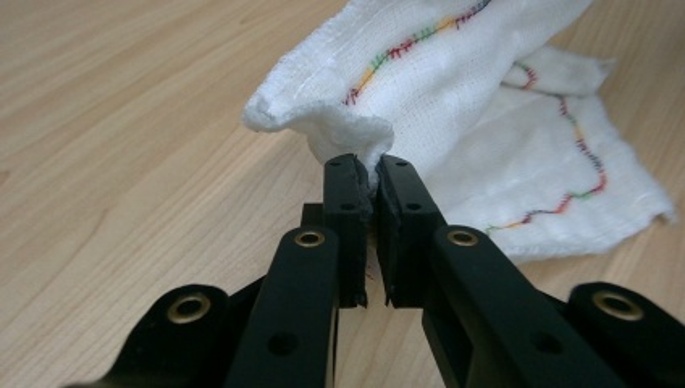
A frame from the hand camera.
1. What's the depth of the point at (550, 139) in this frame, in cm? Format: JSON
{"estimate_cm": 19.8}
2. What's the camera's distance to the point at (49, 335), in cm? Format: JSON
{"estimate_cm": 14.5}
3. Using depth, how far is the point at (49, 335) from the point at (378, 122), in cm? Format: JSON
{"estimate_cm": 16.1}
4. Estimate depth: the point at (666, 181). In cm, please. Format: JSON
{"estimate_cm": 19.5}
